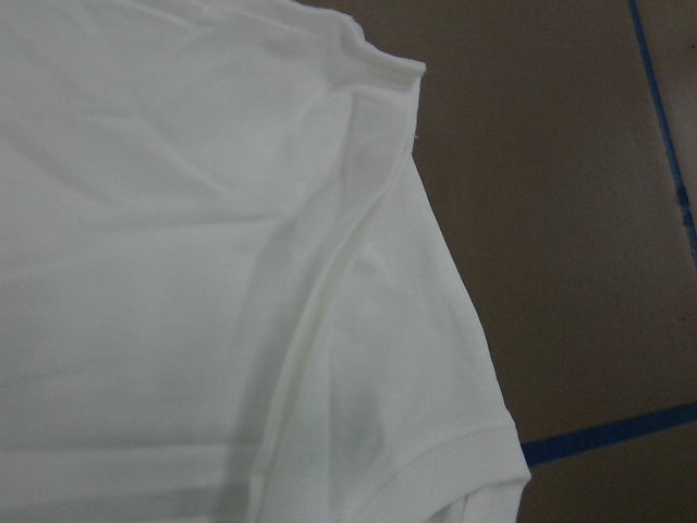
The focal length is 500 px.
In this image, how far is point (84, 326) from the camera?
148 mm

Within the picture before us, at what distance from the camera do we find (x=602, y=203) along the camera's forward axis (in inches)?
11.48

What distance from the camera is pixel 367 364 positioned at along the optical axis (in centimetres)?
19.0

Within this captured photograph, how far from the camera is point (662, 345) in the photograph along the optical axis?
28.5 cm

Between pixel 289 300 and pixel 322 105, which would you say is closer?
pixel 289 300

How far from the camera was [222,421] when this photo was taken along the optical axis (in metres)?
0.161

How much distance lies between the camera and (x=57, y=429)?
139 mm

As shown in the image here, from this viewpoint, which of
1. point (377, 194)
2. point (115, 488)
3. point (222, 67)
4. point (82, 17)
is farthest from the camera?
point (377, 194)

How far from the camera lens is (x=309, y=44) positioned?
0.710 ft

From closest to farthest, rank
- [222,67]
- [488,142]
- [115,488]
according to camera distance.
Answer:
[115,488] → [222,67] → [488,142]

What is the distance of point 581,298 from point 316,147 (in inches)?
6.27

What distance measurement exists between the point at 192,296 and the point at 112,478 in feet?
0.188

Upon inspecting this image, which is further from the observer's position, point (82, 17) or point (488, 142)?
point (488, 142)

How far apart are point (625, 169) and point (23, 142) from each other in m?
0.314

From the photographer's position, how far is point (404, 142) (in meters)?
0.229

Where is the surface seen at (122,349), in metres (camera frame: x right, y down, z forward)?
(-0.068, 0.027, 0.151)

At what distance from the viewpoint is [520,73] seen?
28.3 centimetres

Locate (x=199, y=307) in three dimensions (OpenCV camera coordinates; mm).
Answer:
(-49, 16, 166)

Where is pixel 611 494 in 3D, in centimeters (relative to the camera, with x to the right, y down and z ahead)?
(12.4, 11.1, 23.7)

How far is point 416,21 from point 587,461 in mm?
228

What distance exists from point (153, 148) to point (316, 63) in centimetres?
8.3

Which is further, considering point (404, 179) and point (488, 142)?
point (488, 142)

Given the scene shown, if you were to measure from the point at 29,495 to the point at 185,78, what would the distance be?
0.141 metres
